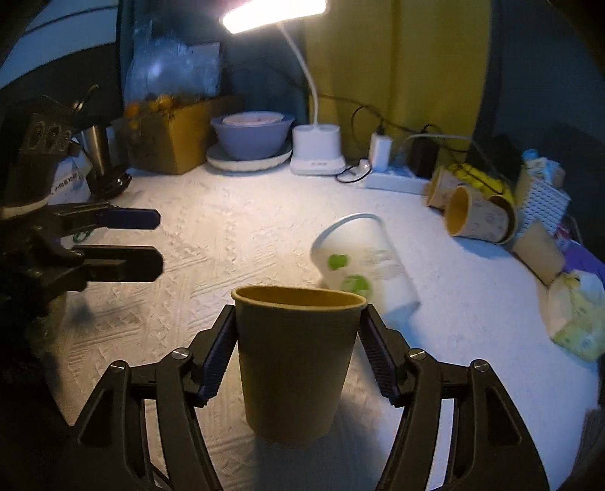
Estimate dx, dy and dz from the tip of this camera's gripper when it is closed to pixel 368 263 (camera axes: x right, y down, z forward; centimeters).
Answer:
(4.5, -2.6, 2.3)

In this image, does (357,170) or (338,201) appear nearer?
(338,201)

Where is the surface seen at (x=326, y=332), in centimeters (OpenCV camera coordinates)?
(1.0, 3.3, 8.6)

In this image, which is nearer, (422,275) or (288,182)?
(422,275)

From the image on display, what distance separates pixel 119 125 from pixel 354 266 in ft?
1.827

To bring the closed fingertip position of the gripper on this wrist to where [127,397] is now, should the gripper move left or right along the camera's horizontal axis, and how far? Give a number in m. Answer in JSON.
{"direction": "left", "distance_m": 0.057}

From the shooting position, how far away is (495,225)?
0.755ft

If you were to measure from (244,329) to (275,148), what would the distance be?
0.387 meters

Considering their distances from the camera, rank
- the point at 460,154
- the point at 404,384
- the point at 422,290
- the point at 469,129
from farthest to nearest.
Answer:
the point at 460,154
the point at 469,129
the point at 422,290
the point at 404,384

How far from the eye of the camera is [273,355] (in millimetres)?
86

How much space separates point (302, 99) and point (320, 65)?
84 millimetres

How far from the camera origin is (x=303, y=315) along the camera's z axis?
0.083m

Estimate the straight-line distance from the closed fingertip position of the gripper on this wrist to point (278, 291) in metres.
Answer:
0.018

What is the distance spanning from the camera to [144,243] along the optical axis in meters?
0.249

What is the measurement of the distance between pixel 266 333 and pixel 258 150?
14.79 inches

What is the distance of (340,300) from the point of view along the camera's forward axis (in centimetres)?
12.5

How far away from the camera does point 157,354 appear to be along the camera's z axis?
0.149m

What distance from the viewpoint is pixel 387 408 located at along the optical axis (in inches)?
4.90

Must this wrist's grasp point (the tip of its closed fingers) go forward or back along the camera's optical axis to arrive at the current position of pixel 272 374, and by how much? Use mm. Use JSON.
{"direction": "back", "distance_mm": 43}

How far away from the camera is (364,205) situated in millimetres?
328

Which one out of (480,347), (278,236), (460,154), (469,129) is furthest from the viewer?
(460,154)

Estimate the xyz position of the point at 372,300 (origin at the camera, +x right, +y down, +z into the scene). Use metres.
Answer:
(0.046, 0.034, 0.142)

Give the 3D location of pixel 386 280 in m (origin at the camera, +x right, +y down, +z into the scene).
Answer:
(0.056, 0.021, 0.144)

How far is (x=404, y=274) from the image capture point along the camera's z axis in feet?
0.496

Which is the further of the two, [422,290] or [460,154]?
[460,154]

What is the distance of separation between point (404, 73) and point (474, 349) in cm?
41.1

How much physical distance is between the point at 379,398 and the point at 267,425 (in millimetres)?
84
